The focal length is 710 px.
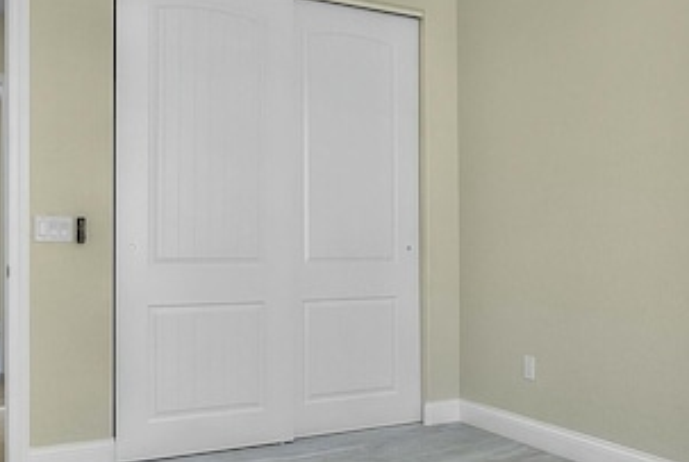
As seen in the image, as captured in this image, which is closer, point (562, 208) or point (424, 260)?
point (562, 208)

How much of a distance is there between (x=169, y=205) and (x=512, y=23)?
2008 mm

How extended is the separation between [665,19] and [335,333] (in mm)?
2147

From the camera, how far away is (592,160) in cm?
331

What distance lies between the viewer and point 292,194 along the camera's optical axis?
12.1 feet

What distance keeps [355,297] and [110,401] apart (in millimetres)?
1392

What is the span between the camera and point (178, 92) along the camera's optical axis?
3435 mm

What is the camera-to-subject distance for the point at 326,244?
12.5ft

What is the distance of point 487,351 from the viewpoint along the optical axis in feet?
12.9

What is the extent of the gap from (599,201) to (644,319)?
572 millimetres

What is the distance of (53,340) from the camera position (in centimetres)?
310

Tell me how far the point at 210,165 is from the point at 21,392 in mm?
1342

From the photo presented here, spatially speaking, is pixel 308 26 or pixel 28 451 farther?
pixel 308 26

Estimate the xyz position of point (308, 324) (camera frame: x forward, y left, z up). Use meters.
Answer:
(3.77, 0.20, -0.50)

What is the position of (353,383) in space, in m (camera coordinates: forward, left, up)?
(3.89, -0.05, -0.84)

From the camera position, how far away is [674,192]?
2929mm

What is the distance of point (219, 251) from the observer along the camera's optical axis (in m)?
3.51

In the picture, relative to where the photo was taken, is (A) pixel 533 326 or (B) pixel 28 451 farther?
(A) pixel 533 326

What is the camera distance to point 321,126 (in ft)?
12.5

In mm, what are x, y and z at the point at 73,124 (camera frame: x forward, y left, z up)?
(3176, 1211, 473)

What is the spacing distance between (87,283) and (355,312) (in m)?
1.43
